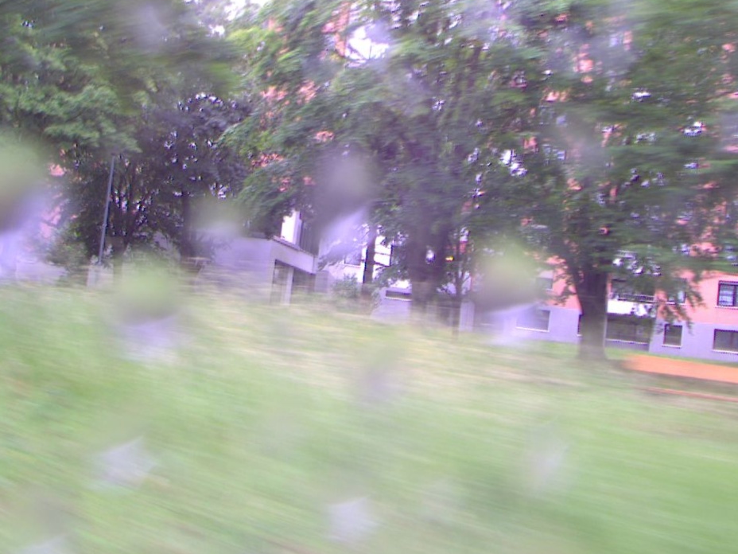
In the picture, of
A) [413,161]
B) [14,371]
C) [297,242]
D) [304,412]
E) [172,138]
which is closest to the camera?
[304,412]

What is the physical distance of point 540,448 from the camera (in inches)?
188

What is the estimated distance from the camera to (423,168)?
23322 millimetres

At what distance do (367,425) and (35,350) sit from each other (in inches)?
160

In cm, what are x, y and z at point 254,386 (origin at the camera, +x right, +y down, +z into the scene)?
(-96, 89, 658)

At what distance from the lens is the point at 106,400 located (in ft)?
22.9

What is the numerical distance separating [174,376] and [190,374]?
41cm

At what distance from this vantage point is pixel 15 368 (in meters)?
7.89

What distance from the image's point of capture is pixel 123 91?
8.65m

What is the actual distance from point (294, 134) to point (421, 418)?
1532cm

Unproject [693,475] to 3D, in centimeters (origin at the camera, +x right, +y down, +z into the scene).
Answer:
(225, 133, 534)

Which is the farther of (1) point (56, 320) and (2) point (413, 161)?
(2) point (413, 161)

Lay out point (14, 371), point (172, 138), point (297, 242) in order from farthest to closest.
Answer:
point (297, 242), point (172, 138), point (14, 371)

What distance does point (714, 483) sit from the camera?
4.63 metres

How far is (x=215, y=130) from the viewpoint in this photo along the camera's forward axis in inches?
1081

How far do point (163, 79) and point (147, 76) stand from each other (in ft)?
1.02

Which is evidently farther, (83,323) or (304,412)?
(83,323)

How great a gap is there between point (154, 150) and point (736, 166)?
1961 centimetres

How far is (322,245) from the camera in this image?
4717 cm

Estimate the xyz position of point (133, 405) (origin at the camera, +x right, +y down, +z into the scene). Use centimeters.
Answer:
(-205, 108, 686)

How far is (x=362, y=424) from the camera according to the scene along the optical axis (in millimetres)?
5665

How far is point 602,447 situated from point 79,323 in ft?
19.6

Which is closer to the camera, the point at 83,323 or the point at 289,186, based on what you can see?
the point at 83,323
